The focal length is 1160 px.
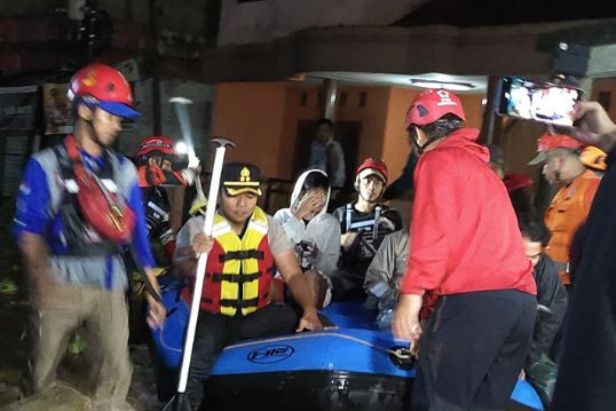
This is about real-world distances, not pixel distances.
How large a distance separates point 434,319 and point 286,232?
2.42 meters

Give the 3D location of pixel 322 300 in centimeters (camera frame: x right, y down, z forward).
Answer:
(10, 68, 826)

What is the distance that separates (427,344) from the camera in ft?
19.2

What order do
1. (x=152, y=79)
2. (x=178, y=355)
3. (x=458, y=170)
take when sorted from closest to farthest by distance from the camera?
(x=458, y=170) → (x=178, y=355) → (x=152, y=79)

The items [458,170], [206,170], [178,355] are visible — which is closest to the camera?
[458,170]

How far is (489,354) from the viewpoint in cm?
584

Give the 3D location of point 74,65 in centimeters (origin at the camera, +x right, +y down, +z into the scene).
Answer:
(-583, -348, 2938)

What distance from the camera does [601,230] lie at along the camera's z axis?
2.26 m

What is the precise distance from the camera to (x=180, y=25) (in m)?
34.7

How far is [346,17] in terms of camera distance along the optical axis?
22953 millimetres

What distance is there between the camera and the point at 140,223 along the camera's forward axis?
21.2ft

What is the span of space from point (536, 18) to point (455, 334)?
12436mm

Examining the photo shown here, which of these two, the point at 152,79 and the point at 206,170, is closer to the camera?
the point at 206,170

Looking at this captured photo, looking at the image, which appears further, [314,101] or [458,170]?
[314,101]

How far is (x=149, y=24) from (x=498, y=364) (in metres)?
29.0

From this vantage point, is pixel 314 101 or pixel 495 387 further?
pixel 314 101

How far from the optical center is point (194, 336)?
23.3 ft

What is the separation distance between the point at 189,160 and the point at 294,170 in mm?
18020

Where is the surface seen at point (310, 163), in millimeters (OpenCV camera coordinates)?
(51, -716, 19850)

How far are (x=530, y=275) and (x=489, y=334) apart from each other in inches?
15.7

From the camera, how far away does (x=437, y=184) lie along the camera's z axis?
563 cm

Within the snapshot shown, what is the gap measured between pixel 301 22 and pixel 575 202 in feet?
54.0

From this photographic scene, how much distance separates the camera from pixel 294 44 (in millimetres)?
21493
